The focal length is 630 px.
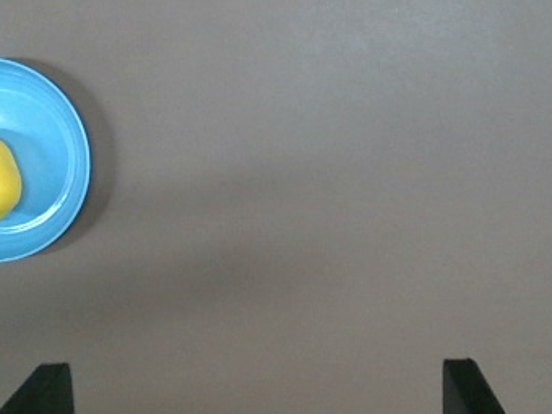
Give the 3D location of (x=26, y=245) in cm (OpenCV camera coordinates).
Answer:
(-24.2, 3.6, 62.7)

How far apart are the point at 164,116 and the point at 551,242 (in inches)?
15.94

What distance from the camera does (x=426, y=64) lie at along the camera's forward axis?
597 millimetres

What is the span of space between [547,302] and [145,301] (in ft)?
1.34

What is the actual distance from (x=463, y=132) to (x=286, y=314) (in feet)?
0.83

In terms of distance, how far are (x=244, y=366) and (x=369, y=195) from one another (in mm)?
216

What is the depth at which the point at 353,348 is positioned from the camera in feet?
2.15

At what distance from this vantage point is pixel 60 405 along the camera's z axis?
150 millimetres

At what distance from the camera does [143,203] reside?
2.080 feet

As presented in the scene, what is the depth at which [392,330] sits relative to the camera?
0.65 meters

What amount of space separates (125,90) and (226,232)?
0.17 m

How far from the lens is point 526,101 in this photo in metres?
0.60

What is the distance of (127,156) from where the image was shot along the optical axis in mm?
626

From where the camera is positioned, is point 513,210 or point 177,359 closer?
point 513,210

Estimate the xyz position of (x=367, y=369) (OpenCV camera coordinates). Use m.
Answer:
(0.094, 0.164, 0.657)

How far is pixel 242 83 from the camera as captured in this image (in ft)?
1.99

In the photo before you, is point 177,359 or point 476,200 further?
point 177,359

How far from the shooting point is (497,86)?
59.8 cm

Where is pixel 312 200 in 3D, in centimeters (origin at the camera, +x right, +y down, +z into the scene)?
(3.6, -0.8, 62.6)

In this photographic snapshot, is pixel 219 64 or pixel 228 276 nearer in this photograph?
pixel 219 64

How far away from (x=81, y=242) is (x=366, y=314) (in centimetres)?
29.5
